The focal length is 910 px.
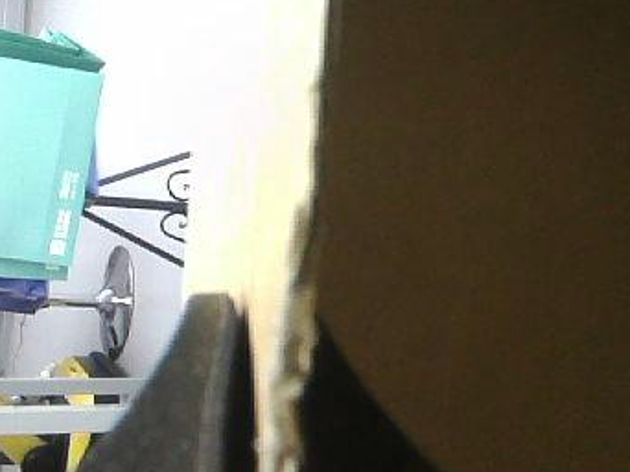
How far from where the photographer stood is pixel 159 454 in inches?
3.20

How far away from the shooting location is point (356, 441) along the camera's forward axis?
8.5cm

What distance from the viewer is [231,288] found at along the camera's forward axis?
0.387ft

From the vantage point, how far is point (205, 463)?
8.0cm

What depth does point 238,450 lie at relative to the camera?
0.327ft

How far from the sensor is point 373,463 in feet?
0.267

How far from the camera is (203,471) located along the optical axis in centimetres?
7.9
